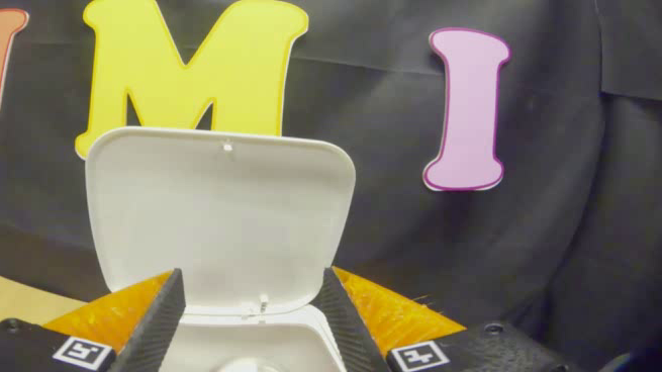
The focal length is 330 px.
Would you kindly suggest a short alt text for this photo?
Gripper facing an open white container
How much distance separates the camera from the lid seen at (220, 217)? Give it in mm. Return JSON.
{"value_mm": 212}
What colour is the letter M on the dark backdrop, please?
Yellow
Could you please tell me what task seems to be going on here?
Opening or closing a container
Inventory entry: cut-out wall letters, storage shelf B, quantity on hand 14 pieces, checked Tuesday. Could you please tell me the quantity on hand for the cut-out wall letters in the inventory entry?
14 pieces
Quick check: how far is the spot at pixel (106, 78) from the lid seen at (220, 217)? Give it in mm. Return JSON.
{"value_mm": 345}
